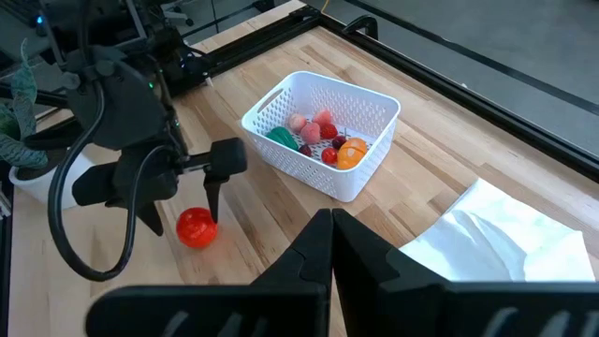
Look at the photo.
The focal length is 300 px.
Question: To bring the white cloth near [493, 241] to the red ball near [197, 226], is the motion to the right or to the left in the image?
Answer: left

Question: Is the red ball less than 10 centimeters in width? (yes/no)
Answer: yes

